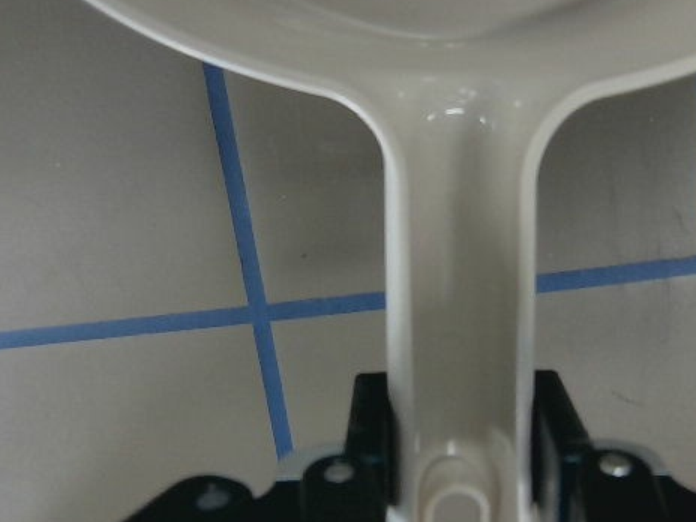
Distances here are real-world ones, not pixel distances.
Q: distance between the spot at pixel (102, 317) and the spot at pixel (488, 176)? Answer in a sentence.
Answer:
The Euclidean distance from the spot at pixel (102, 317) to the spot at pixel (488, 176) measures 29.5 cm.
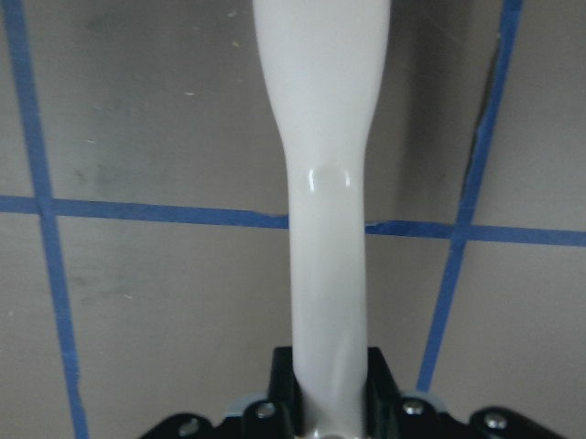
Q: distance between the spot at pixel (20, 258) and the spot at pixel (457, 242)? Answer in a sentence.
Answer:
The Euclidean distance from the spot at pixel (20, 258) to the spot at pixel (457, 242) measures 25.7 cm.
